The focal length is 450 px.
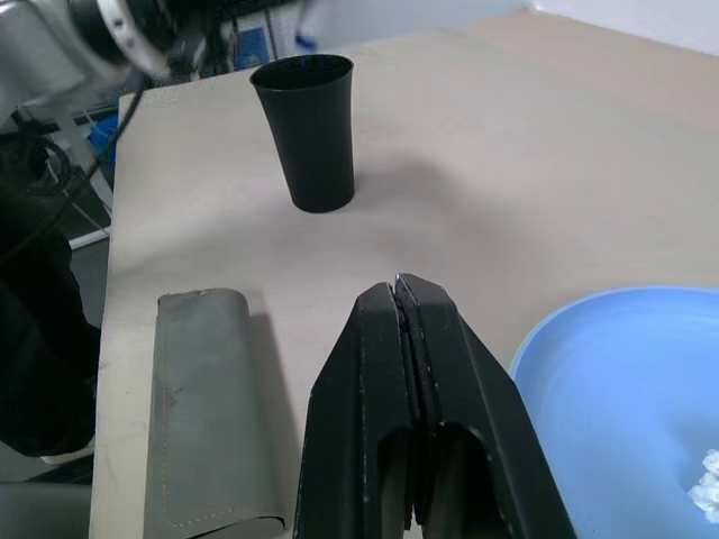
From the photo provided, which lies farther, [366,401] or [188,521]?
[188,521]

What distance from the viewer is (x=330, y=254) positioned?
0.335 meters

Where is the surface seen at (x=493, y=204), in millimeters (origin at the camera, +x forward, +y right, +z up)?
(360, 116, 53)

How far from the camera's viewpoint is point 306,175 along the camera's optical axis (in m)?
0.358

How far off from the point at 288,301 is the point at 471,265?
0.129m

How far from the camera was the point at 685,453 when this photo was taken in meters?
0.197

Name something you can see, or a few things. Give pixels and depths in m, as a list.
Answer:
- cup [305,130]: 0.331 m

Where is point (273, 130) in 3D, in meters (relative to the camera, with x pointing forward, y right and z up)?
(0.350, -0.062, 0.111)

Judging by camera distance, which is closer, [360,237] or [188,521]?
[188,521]

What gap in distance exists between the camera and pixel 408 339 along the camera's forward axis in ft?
0.243

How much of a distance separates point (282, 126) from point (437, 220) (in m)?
0.141

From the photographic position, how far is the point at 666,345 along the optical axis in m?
0.237

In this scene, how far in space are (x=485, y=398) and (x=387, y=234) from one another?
0.288 meters

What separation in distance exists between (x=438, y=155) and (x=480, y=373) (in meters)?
0.392

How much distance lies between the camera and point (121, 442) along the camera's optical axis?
0.237 metres

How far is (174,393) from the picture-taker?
0.770 feet

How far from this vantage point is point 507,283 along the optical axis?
0.290 metres

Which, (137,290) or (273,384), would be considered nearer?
(273,384)
